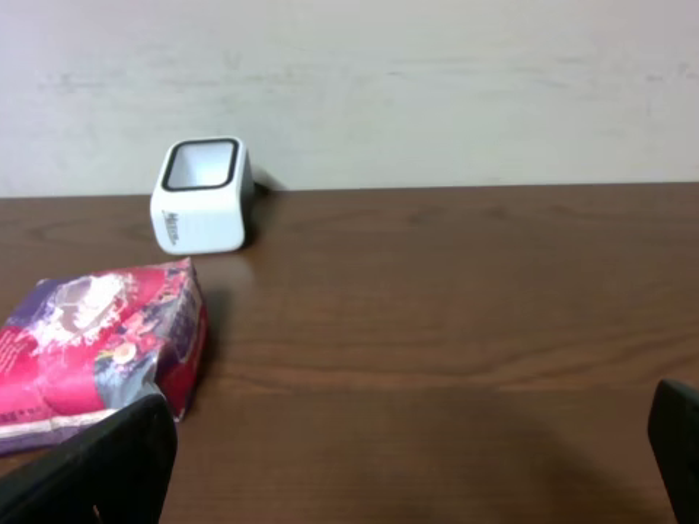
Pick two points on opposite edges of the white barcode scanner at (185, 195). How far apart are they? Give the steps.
Real size ≈ 9.0 cm
Opposite edges: (152, 195), (246, 195)
Size in the image = 246 − 152 = 94 px
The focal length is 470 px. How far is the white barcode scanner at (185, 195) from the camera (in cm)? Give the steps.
Distance from the camera = focal length × real size ÷ size in the image = 470 × 9.0 ÷ 94 = 45.0 cm
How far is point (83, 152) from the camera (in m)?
0.59
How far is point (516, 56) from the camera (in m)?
0.53
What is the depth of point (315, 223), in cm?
53.1
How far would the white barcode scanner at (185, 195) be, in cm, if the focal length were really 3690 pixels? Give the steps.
Distance from the camera = focal length × real size ÷ size in the image = 3690 × 9.0 ÷ 94 = 353.3 cm
